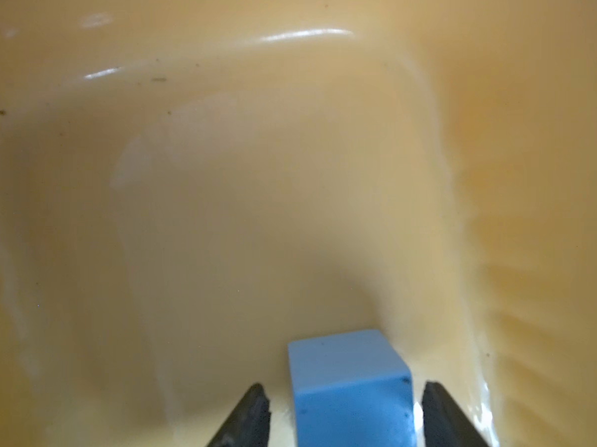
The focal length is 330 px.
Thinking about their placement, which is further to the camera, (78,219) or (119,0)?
(78,219)

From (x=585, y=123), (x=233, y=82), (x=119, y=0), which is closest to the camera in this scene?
(x=585, y=123)

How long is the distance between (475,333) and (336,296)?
51 millimetres

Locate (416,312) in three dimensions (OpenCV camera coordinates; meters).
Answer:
(0.041, 0.028, 0.111)

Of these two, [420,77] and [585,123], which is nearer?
[585,123]

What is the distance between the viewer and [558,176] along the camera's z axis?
6.9cm

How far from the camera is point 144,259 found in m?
0.106

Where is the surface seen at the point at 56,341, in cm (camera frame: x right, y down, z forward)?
(-6.7, 3.1, 10.7)

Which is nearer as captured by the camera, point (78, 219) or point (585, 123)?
point (585, 123)

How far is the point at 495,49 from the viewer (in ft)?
0.244

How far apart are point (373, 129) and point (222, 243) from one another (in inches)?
2.29

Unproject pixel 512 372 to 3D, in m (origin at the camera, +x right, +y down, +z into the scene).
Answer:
(0.072, 0.047, 0.106)

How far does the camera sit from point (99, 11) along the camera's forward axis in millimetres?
84

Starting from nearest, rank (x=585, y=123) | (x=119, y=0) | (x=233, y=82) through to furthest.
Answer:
(x=585, y=123), (x=119, y=0), (x=233, y=82)

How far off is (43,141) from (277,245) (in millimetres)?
69

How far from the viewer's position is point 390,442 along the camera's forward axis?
0.271 ft

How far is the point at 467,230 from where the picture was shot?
0.346 feet

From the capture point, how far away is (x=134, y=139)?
0.338 feet

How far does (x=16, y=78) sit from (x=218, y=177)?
0.175 feet

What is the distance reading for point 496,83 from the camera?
79 mm

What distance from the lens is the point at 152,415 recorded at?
110 millimetres

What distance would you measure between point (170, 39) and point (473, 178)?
0.320ft

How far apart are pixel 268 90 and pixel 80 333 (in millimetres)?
85
